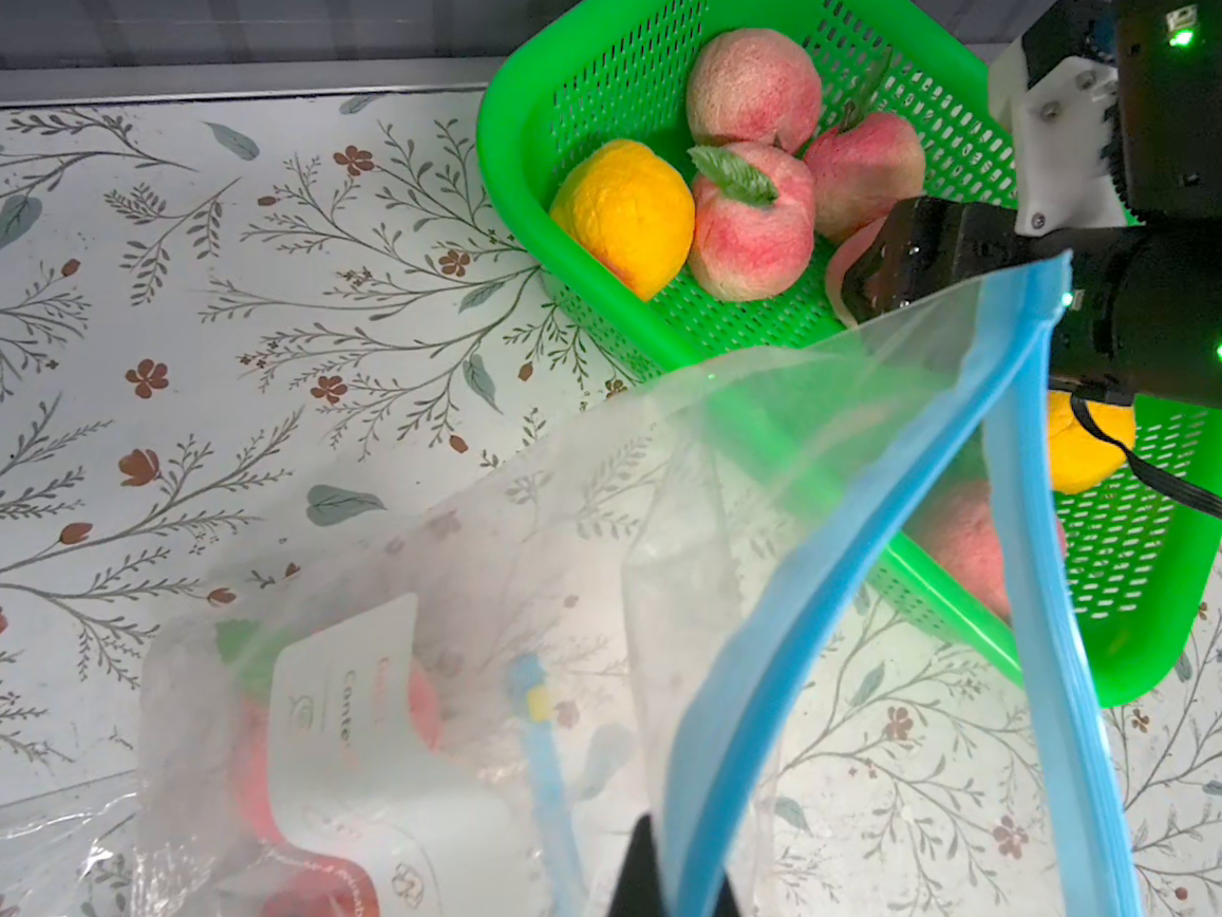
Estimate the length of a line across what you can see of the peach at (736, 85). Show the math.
Physical size ≈ 7.2 cm
Edge pixels: (689, 81), (820, 93)
Size in pixels = √((820 - 689)² + (93 - 81)²) = 132 px
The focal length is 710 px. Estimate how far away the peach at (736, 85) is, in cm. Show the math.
Depth = focal length × physical size / size in pixels = 710 × 7.2 / 132 = 38.7 cm
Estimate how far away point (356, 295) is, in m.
0.355
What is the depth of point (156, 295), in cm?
32.8
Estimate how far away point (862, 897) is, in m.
0.326
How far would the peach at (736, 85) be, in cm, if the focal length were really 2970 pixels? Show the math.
Depth = focal length × physical size / size in pixels = 2970 × 7.2 / 132 = 162.0 cm
